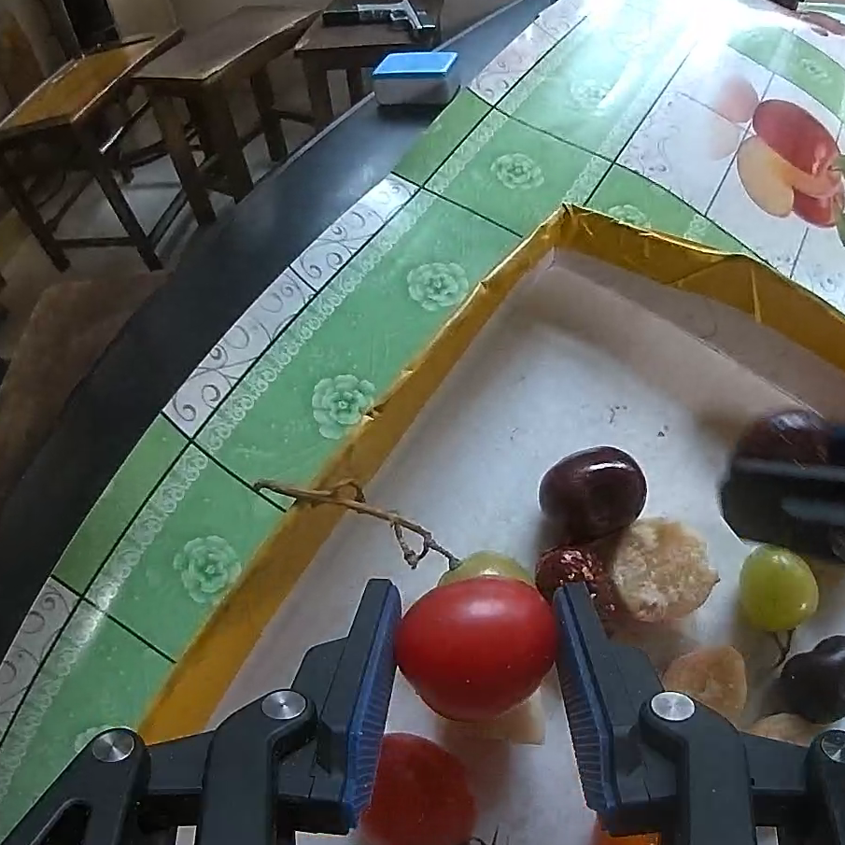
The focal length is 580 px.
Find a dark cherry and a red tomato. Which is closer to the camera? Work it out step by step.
Dark cherry: pixel (592, 491), depth ≈ 15.2 cm
Red tomato: pixel (472, 647), depth ≈ 10.2 cm
Comparison: 10.2 < 15.2
Answer: red tomato
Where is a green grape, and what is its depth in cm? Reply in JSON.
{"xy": [779, 588], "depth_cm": 14.9}
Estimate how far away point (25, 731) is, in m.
0.116
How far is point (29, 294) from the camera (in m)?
1.159
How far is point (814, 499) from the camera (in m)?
0.100
